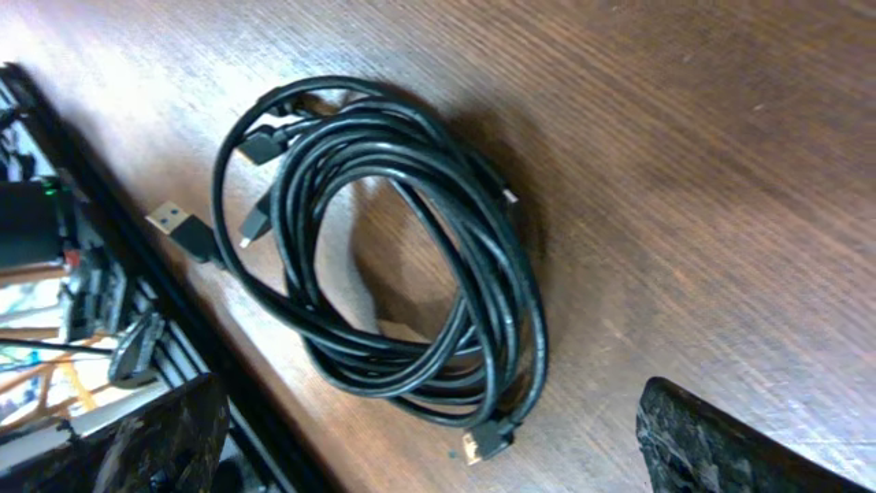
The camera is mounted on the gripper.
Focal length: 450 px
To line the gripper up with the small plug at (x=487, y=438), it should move 2.2 centimeters right and 7.7 centimeters down.
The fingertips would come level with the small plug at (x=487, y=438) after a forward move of 6.1 centimeters.
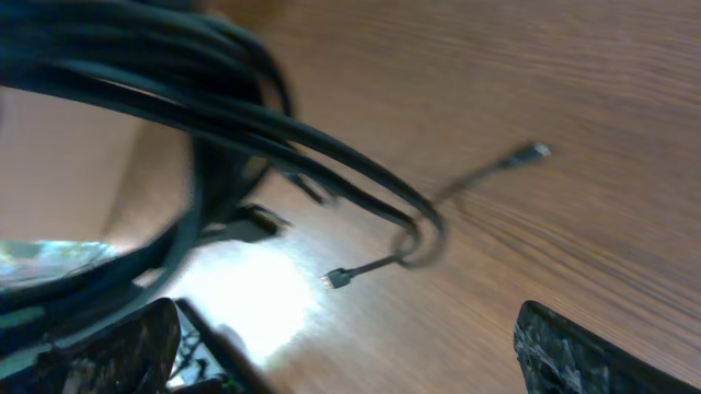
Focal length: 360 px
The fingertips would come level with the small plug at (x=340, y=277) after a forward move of 28.4 centimeters.
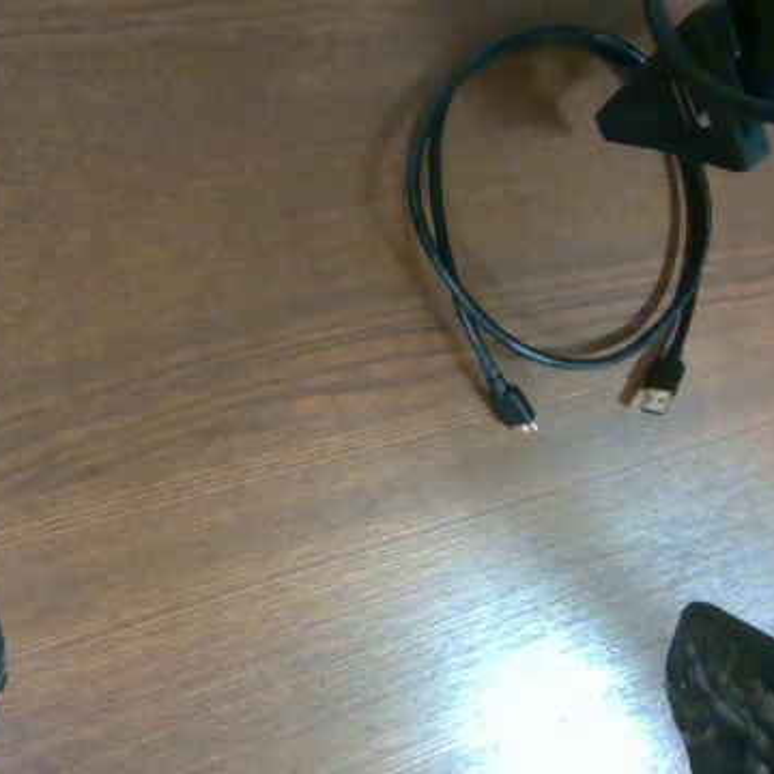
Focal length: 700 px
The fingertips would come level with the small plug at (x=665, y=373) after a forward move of 26.4 centimeters.
